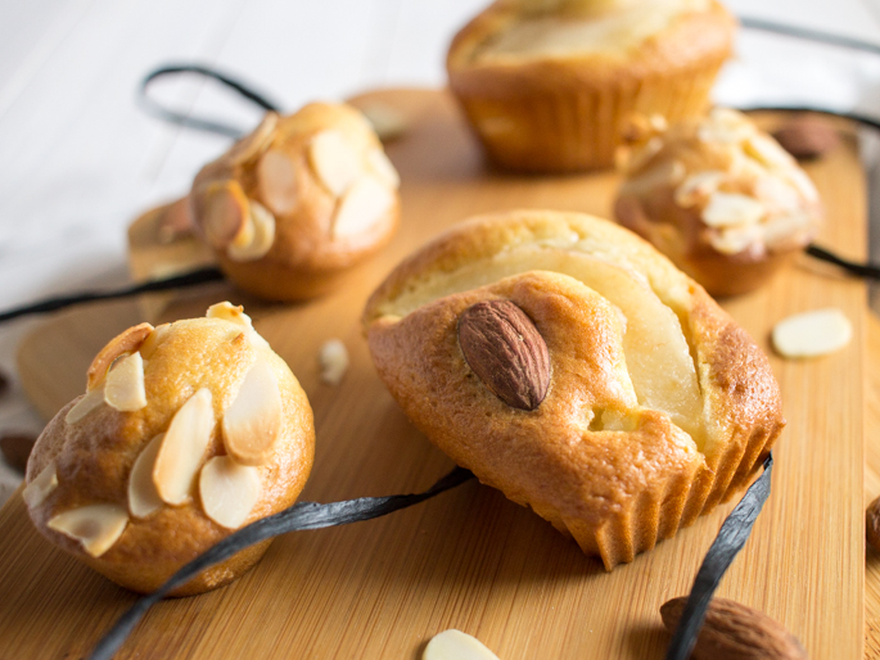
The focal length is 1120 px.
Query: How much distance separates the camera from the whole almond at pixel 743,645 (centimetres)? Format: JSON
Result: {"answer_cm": 16.6}
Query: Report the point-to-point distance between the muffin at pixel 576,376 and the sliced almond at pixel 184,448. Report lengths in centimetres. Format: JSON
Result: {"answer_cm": 6.2}
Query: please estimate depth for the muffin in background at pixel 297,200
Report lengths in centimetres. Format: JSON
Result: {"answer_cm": 23.0}
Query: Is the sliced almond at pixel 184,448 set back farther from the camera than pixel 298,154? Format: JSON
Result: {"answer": false}
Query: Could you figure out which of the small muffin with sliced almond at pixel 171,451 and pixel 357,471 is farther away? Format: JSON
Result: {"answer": "pixel 357,471"}
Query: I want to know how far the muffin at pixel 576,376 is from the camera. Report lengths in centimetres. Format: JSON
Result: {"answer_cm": 18.0}
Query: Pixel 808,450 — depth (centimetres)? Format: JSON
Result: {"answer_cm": 20.5}
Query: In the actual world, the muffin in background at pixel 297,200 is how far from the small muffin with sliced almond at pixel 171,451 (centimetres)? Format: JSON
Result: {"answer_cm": 7.6}
